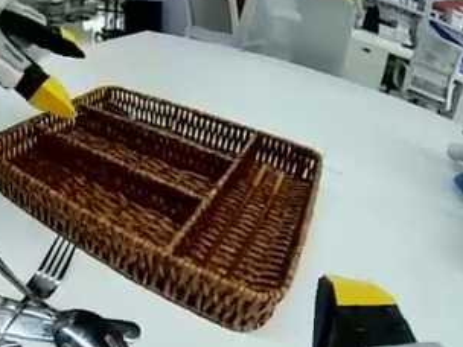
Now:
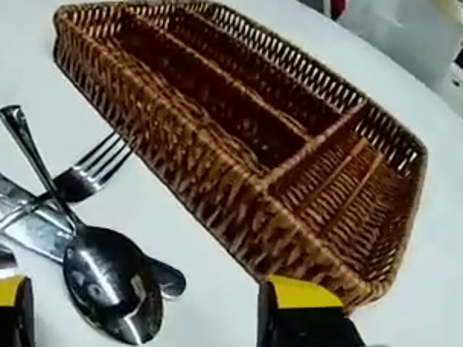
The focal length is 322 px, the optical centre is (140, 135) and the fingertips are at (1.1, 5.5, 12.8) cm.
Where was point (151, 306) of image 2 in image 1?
out of view
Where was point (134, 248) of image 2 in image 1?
[97, 316]
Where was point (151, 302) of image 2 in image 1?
out of view
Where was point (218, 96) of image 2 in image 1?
[127, 181]
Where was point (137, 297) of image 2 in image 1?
out of view
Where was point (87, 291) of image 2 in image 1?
out of view
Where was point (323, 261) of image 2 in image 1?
[225, 288]
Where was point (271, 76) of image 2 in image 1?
[168, 145]
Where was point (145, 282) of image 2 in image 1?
[114, 337]
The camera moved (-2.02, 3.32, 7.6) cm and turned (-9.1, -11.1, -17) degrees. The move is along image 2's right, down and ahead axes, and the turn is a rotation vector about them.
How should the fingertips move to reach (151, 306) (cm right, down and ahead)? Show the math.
In image 1: out of view, so can't triangulate
Depth ≈ 14.5 cm
Right of the camera ≈ 0.5 cm
Down from the camera ≈ 8.6 cm
From the fingertips = (right, down, depth) - fingertips = (0.5, 8.6, 14.5) - (1.1, 5.5, 12.8) = (-0.6, 3.1, 1.7) cm
Between the fingers? no
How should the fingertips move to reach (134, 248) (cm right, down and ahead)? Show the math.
In image 1: (97, 316)
Lens distortion: too large to triangulate
Depth ≈ 16.1 cm
Right of the camera ≈ -0.3 cm
Down from the camera ≈ 5.9 cm
From the fingertips = (right, down, depth) - fingertips = (-0.3, 5.9, 16.1) - (1.1, 5.5, 12.8) = (-1.4, 0.4, 3.3) cm
Between the fingers? no
